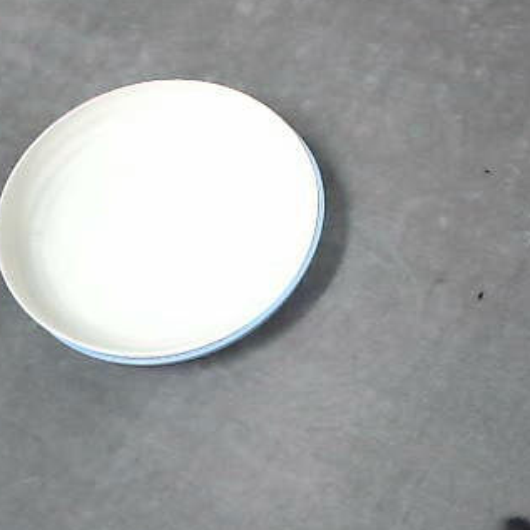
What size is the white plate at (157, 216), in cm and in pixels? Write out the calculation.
Physical size ≈ 19.7 cm
Edge pixels: (48, 332), (269, 111)
Size in pixels = √((269 - 48)² + (332 - 111)²) = 313 px
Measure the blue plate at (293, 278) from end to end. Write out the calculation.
Physical size ≈ 19.8 cm
Edge pixels: (49, 332), (271, 109)
Size in pixels = √((271 - 49)² + (332 - 109)²) = 315 px
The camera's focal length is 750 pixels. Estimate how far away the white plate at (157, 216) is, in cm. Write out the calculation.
Distance = focal length · physical size / size in pixels = 750 · 19.7 / 313 = 47.2 cm
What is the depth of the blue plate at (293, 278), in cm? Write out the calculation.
Distance = focal length · physical size / size in pixels = 750 · 19.8 / 315 = 47.1 cm
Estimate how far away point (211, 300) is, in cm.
45.5
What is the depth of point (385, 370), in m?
0.42
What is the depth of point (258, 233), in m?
0.47
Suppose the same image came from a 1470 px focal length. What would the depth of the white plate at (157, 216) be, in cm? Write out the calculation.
Distance = focal length · physical size / size in pixels = 1470 · 19.7 / 313 = 92.5 cm
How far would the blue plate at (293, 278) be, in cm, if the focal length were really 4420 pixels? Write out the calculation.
Distance = focal length · physical size / size in pixels = 4420 · 19.8 / 315 = 277.8 cm
